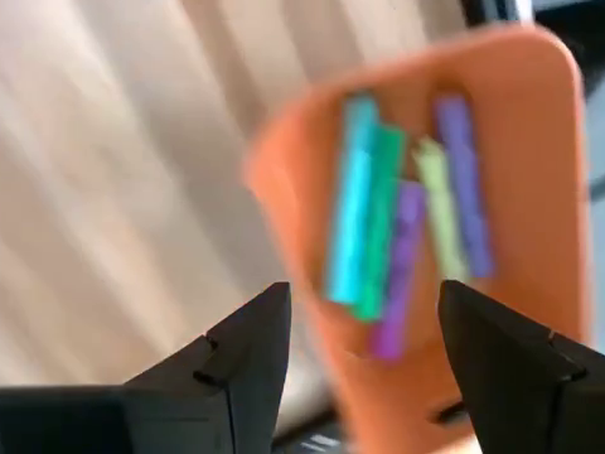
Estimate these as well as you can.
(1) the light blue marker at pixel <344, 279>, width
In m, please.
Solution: 0.018 metres
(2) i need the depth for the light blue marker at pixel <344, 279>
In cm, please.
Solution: 23.7 centimetres
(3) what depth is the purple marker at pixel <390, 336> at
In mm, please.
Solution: 270 millimetres
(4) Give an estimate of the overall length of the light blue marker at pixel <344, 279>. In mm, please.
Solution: 118 millimetres
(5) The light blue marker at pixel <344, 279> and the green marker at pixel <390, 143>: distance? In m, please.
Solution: 0.081 metres
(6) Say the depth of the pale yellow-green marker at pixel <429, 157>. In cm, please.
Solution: 23.2 centimetres
